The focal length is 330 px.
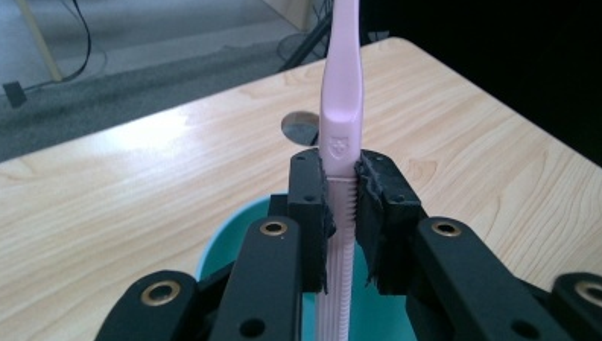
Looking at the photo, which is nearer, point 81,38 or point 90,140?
point 90,140

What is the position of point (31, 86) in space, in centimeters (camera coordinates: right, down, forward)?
(-93.6, -29.3, 115.3)

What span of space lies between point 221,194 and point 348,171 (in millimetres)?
179

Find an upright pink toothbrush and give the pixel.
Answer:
(341,90)

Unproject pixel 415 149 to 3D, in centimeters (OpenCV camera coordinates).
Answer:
(11.8, -2.1, 33.7)

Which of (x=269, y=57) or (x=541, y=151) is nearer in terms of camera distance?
(x=541, y=151)

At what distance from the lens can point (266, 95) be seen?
1.149ft

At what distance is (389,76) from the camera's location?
1.376 feet

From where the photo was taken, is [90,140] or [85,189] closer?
[85,189]

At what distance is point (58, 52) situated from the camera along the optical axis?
4.206 ft

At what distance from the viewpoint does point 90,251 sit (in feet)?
0.704

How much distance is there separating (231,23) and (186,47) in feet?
1.076

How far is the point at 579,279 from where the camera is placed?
0.196 ft

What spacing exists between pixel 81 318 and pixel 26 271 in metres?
0.048

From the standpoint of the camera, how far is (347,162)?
3.92 inches

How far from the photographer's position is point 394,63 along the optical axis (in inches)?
17.49

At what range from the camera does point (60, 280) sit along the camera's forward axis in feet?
0.655

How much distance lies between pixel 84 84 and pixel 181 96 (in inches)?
13.44
